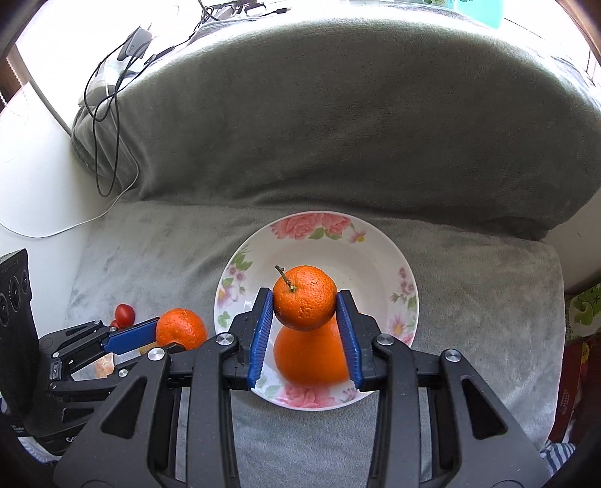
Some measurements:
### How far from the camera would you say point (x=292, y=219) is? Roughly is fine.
9in

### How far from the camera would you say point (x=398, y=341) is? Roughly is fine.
3in

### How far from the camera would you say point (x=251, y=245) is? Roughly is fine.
9in

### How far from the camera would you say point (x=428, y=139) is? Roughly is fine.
6in

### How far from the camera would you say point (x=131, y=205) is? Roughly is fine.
14in

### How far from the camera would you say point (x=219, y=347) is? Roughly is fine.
3in

